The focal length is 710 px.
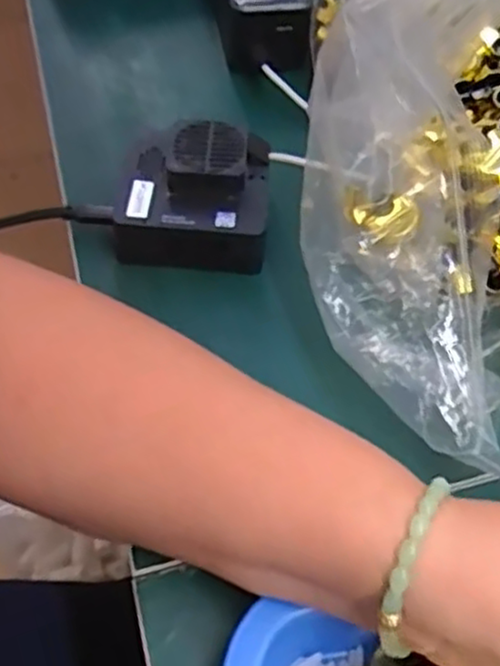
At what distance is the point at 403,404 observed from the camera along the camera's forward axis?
31.6 cm

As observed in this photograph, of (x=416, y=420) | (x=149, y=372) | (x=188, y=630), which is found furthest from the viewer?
(x=416, y=420)

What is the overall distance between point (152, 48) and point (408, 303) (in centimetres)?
28.8

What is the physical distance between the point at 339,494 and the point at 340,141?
20.5 cm

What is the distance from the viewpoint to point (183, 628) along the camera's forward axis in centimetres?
28.5

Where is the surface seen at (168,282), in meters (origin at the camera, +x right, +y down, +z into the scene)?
(-0.044, -0.027, 0.385)

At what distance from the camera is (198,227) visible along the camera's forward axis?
1.152 ft

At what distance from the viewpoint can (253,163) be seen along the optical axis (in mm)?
369

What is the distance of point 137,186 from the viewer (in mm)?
364

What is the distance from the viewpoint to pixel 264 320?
1.274 feet

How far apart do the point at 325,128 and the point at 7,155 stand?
1368mm

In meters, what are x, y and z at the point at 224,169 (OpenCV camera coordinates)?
(-0.013, -0.083, 0.357)

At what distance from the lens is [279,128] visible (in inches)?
17.43

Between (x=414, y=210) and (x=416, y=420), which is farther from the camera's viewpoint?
(x=414, y=210)

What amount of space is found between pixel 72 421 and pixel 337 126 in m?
0.20

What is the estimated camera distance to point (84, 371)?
258 millimetres

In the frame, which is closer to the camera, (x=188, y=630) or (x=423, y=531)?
(x=423, y=531)

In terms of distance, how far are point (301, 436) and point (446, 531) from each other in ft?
0.17

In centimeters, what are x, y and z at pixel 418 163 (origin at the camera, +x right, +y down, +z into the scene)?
(9.5, -9.6, 39.7)

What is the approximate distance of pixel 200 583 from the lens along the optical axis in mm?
292

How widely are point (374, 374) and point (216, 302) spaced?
10.7 centimetres

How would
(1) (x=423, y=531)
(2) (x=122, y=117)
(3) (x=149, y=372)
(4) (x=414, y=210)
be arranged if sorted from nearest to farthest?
(1) (x=423, y=531)
(3) (x=149, y=372)
(4) (x=414, y=210)
(2) (x=122, y=117)

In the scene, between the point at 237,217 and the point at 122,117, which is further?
the point at 122,117
